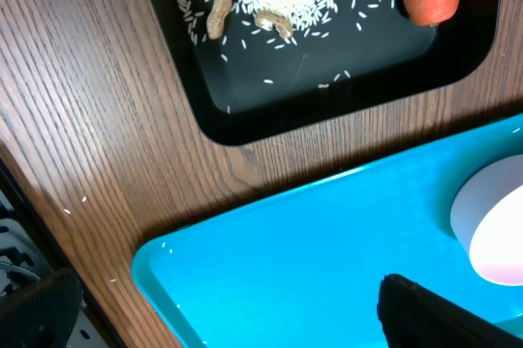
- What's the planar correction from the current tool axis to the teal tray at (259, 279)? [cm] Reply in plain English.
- In gripper coordinates, pointing the fingers straight at the teal tray at (259, 279) calls for a shift of 3.0 cm to the right and 17.3 cm down.
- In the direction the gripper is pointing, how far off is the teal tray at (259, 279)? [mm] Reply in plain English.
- Projected onto the approach axis, the distance from the fingertips to the teal tray at (259, 279) comes to 178 mm.
